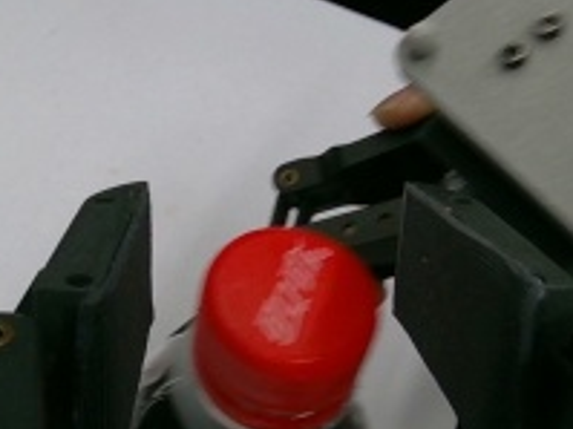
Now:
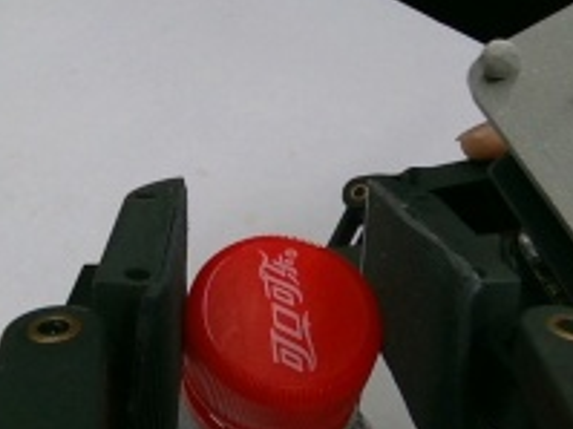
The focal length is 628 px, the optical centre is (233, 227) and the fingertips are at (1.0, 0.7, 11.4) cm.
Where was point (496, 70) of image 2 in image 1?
[421, 49]
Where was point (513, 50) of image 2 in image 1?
[432, 30]
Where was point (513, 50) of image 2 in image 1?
[432, 30]
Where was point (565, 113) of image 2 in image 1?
[486, 78]
